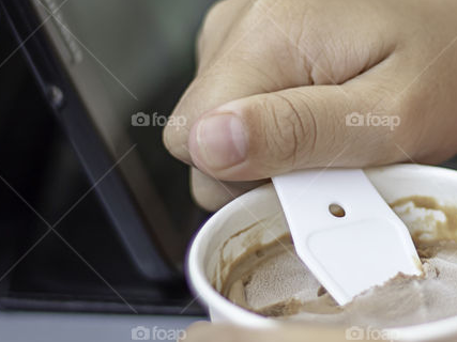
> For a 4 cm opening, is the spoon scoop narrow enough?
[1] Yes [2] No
1
